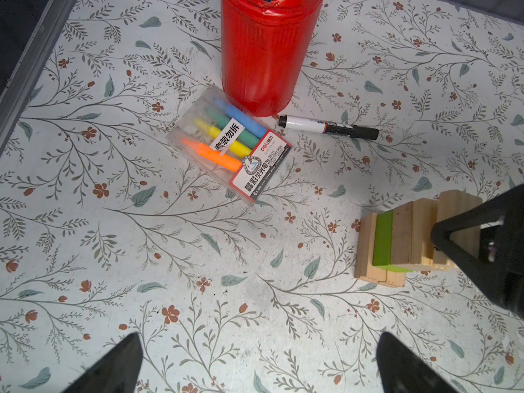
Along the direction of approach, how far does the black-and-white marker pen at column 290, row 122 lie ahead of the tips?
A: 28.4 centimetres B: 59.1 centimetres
A: 28.4 centimetres
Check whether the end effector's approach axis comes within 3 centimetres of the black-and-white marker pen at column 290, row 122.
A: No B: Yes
A: No
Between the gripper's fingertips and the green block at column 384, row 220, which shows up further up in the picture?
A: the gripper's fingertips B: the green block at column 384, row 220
B: the green block at column 384, row 220
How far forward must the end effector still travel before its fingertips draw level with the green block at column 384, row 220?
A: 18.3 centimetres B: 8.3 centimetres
A: 18.3 centimetres
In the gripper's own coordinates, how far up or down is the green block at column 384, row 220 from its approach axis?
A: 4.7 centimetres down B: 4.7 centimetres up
A: 4.7 centimetres down
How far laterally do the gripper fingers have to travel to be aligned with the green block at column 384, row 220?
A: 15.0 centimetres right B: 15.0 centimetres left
A: 15.0 centimetres right
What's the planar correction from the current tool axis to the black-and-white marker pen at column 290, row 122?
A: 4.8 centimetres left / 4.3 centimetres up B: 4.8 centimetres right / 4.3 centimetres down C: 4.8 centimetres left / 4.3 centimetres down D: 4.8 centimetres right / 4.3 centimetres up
D: 4.8 centimetres right / 4.3 centimetres up
